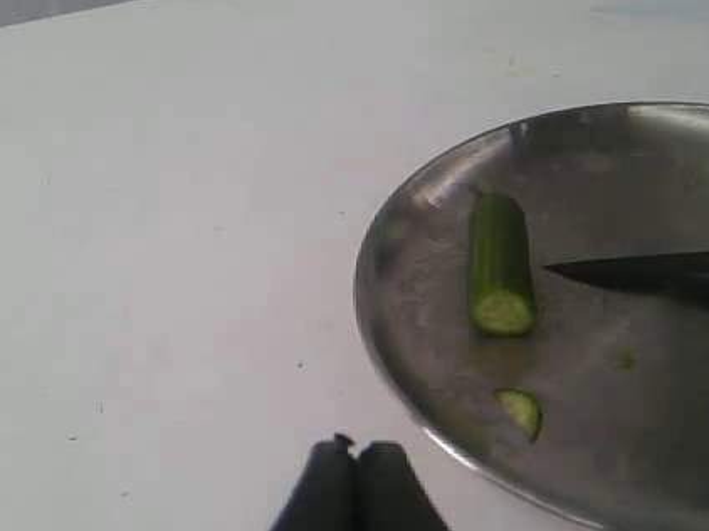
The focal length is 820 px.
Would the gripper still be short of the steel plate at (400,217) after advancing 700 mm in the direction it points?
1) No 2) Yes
1)
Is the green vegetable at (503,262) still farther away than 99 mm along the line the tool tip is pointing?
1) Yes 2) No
1)
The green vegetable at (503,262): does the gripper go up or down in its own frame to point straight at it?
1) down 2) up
1)
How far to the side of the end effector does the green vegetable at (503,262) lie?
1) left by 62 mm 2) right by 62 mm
2)
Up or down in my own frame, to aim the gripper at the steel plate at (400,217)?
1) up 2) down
2)
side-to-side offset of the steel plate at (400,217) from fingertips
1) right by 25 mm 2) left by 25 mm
1)
